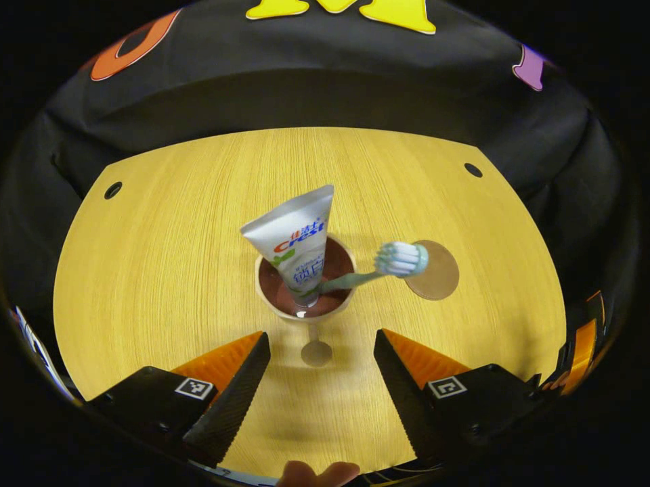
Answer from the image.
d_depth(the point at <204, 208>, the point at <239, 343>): 16 centimetres
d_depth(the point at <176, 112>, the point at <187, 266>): 4 centimetres
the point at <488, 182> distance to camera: 38 centimetres
